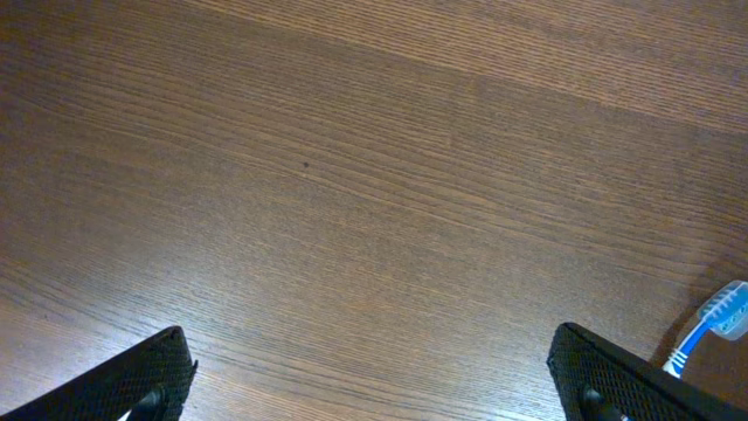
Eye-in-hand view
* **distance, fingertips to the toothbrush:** 28.1 cm
